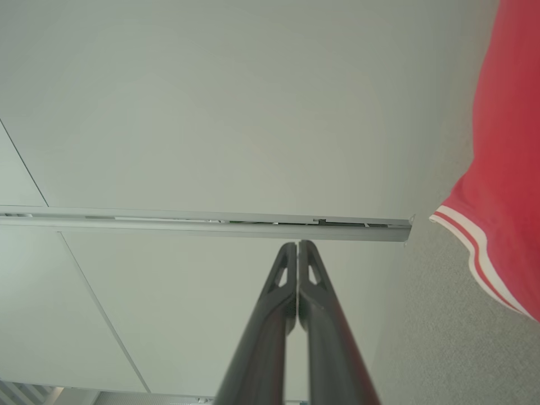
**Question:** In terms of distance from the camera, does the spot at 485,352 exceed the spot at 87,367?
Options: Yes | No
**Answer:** No

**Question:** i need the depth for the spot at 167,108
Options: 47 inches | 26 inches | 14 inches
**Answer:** 26 inches

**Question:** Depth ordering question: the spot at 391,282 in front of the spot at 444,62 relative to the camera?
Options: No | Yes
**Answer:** No

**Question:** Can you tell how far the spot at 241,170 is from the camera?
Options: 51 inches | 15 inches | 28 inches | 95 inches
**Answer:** 28 inches

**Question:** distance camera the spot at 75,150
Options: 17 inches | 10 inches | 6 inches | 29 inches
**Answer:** 29 inches

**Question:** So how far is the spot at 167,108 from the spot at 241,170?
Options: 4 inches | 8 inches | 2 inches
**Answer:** 8 inches

